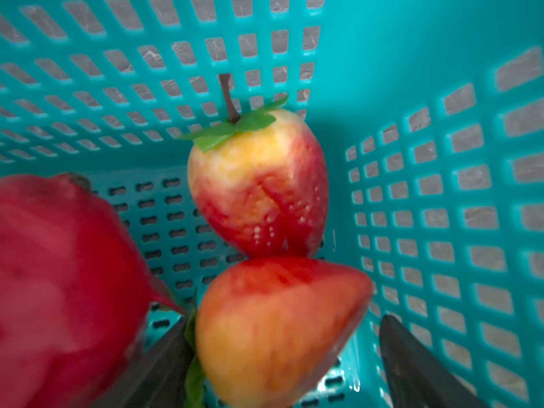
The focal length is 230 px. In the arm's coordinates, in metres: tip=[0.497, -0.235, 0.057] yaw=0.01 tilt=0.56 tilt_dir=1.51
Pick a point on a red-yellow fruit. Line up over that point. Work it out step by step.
Red-yellow fruit: at (269, 349)
Going straight down, the gripper lands at: (279, 333)
Offset right in the image ≈ -0.004 m
Offset up in the image ≈ 0.006 m (as if seen from straight overhead; perspective puts the point's pixel below the landing spot)
Image right, in the arm's axes = (cos(yaw), sin(yaw)) = (cos(0.01), sin(0.01)) = (1.000, 0.010)
Image up, in the arm's axes = (-sin(yaw), cos(yaw)) = (-0.010, 1.000)
Move = offset right · image right + offset up · image up = -0.004 · (1.000, 0.010) + 0.006 · (-0.010, 1.000) = (-0.004, 0.006) m
Target = tip + move = (0.497, -0.235) + (-0.004, 0.006) = (0.493, -0.229) m
Length of the move = √((-0.004)² + 0.006²) = 0.007 m
Lined up before moving (within 0.02 m)? 0.007 < 0.02, so yes
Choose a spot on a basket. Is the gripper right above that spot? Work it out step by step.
Basket: at (481, 177)
Going straight down, the gripper lands at: (279, 333)
Offset right in the image ≈ 0.053 m
Offset up in the image ≈ 0.053 m
Image right, in the arm's axes = (cos(yaw), sin(yaw)) = (cos(0.01), sin(0.01)) = (1.000, 0.010)
Image up, in the arm's axes = (-sin(yaw), cos(yaw)) = (-0.010, 1.000)
Move = offset right · image right + offset up · image up = 0.053 · (1.000, 0.010) + 0.053 · (-0.010, 1.000) = (0.052, 0.054) m
Target = tip + move = (0.497, -0.235) + (0.052, 0.054) = (0.549, -0.181) m
Length of the move = √(0.052² + 0.054²) = 0.075 m
Lined up (within 0.02 m)? 0.075 ≥ 0.02, so no
